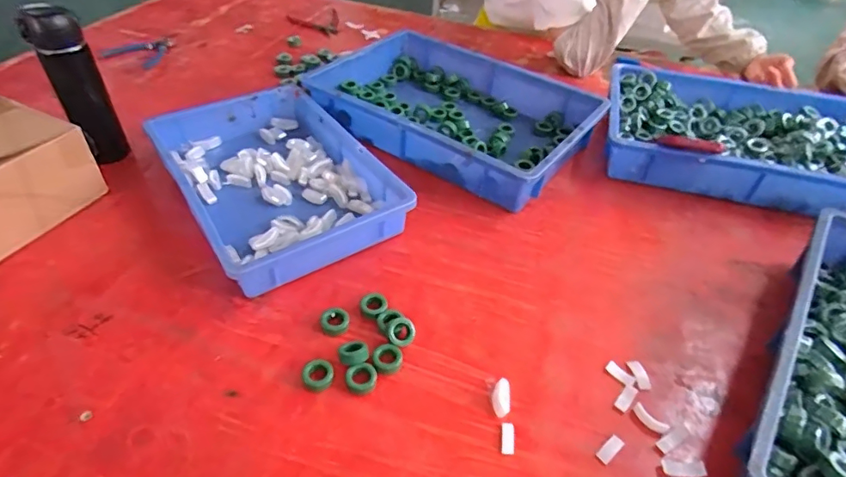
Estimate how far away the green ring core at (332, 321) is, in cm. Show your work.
Endpoints: (319, 321), (349, 321)
Real size ≈ 3.3 cm
Apparent size = 349 - 319 = 30 px
Focal length ≈ 500 px
Depth = focal length * real size / apparent size = 500 * 3.3 / 30 = 55.0 cm
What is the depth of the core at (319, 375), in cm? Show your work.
Endpoints: (300, 375), (334, 375)
Real size ≈ 3.4 cm
Apparent size = 334 - 300 = 34 px
Depth = focal length * real size / apparent size = 500 * 3.4 / 34 = 50.0 cm
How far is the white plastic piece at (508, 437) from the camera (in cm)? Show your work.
Endpoints: (508, 422), (507, 455)
Real size ≈ 3.1 cm
Apparent size = sqrt((508 - 507)^2 + (455 - 422)^2) = 33 px
Depth = focal length * real size / apparent size = 500 * 3.1 / 33 = 47.0 cm
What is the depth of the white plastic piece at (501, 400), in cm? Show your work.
Endpoints: (501, 378), (500, 418)
Real size ≈ 4.0 cm
Apparent size = sqrt((501 - 500)^2 + (418 - 378)^2) = 40 px
Depth = focal length * real size / apparent size = 500 * 4.0 / 40 = 50.0 cm
